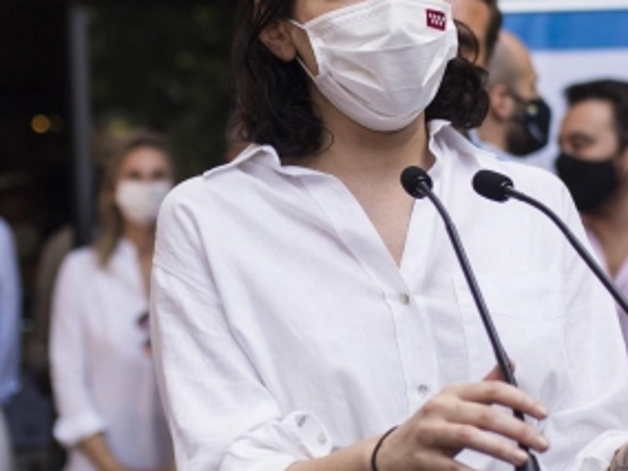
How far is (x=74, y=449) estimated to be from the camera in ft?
21.3

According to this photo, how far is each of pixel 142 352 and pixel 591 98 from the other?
6.70ft

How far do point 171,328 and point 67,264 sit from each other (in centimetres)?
427

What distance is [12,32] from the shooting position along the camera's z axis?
10677 millimetres

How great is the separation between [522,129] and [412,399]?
274 cm

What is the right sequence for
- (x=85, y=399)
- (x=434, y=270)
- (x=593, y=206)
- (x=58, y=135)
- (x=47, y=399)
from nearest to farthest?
(x=434, y=270), (x=593, y=206), (x=85, y=399), (x=47, y=399), (x=58, y=135)

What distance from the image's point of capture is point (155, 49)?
23.9 feet

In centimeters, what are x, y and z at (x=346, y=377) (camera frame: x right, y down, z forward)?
(4, 20, 244)

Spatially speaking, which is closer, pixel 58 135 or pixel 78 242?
pixel 78 242

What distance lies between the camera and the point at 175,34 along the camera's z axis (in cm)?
732

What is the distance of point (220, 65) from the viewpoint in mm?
7329

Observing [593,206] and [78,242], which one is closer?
[593,206]

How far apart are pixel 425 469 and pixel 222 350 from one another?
19.5 inches

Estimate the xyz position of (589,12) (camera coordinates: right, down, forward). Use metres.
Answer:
(0.96, -0.78, 6.14)

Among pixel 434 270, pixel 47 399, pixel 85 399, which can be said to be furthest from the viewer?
pixel 47 399

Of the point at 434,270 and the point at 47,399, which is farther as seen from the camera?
the point at 47,399

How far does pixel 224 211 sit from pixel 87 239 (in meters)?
4.61

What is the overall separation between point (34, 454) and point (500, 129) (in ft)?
13.3

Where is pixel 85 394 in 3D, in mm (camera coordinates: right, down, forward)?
(-850, 592, 6545)

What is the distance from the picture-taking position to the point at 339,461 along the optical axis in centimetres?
220

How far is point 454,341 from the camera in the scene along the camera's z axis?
2516 millimetres

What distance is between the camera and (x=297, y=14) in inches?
104

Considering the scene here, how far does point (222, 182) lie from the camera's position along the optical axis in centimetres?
261
